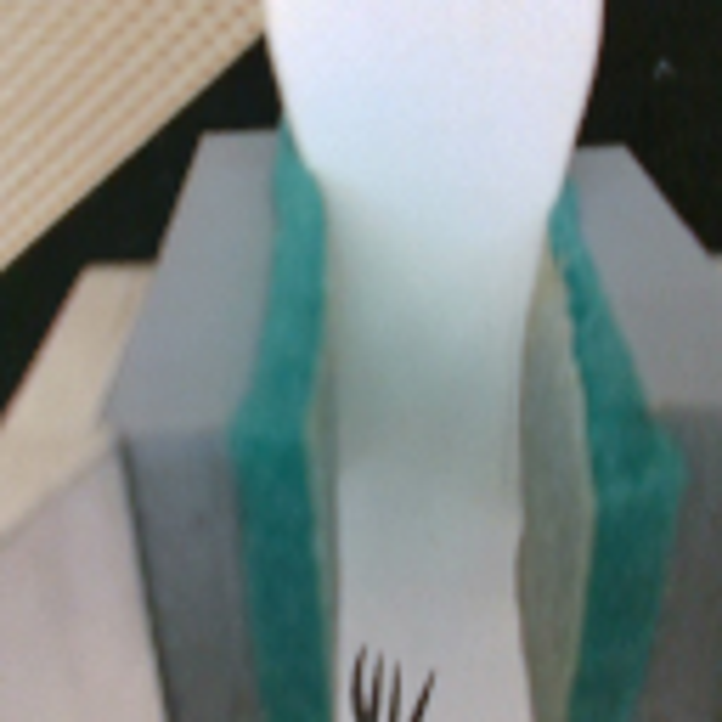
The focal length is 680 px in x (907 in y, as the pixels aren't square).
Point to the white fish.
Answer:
[437,143]

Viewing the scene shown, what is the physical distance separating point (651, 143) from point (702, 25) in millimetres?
15

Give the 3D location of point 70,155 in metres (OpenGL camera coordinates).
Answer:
(-0.049, 0.027, -0.117)

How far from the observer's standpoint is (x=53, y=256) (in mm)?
124

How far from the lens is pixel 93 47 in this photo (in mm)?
112

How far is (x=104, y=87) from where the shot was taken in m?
0.114

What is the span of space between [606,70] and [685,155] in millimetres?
18

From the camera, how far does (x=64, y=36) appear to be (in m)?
0.111

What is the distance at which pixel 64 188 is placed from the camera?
119mm

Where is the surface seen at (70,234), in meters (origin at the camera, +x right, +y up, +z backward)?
(-0.051, 0.018, -0.123)

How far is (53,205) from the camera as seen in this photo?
120 millimetres

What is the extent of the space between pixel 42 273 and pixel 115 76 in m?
0.031

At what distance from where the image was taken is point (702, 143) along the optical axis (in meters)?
0.114

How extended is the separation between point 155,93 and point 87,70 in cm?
1.1

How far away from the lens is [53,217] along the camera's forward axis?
4.75 inches
